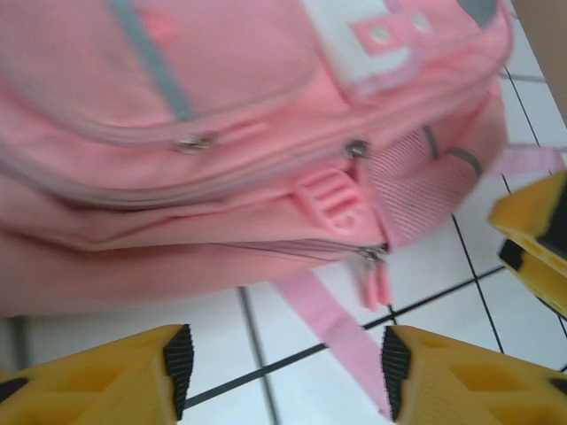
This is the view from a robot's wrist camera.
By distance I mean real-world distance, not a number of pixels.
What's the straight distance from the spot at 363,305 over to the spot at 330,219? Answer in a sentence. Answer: They're about 8.0 centimetres apart.
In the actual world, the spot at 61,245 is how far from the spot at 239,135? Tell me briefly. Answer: Straight line: 8.8 centimetres.
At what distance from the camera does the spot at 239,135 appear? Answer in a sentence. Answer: I'd estimate 16.5 centimetres.
